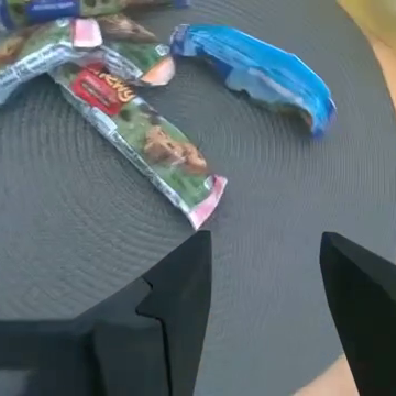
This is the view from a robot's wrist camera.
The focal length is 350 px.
up-down alignment to the blue bar @ 254,67, tool frame:
0.054m up
the blue bar @ 254,67 depth:
0.237m
